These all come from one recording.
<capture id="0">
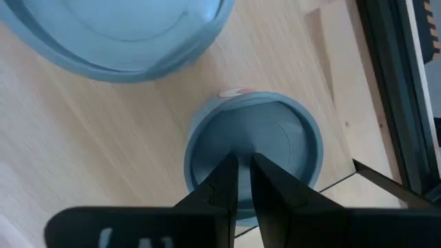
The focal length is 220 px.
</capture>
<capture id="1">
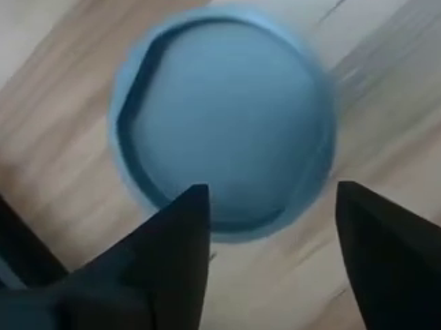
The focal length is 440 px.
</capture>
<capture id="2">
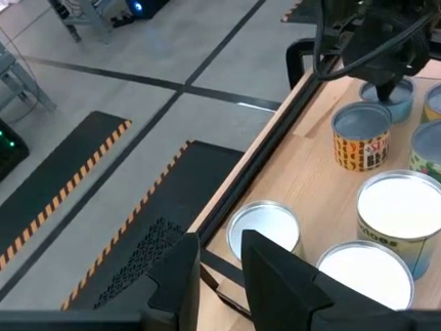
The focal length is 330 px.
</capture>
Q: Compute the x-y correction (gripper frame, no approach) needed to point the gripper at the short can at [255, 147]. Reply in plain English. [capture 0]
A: 0.5 centimeters to the right and 0.6 centimeters up in the end effector's frame.
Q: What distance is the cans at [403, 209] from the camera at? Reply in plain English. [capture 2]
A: 27.3 centimeters or so.
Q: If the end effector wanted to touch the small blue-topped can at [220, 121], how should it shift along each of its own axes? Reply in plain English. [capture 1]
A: 1.3 centimeters to the left, 1.2 centimeters up and 2.6 centimeters forward to get there.
